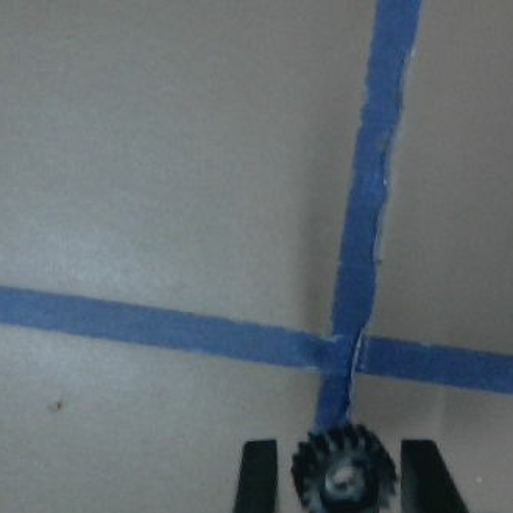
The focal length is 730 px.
Input: Work out how far the small black toothed bearing gear seen at (345, 479) is from the camera's viewpoint. (in inches)
Output: About 6.4 inches
